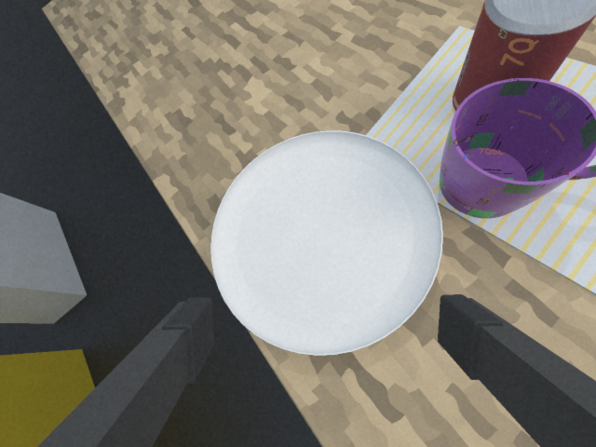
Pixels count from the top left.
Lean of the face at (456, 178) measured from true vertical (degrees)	3 degrees
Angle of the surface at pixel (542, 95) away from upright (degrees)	1 degree
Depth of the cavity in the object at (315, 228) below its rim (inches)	0.7 inches
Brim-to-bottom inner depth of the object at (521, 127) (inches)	3.1 inches
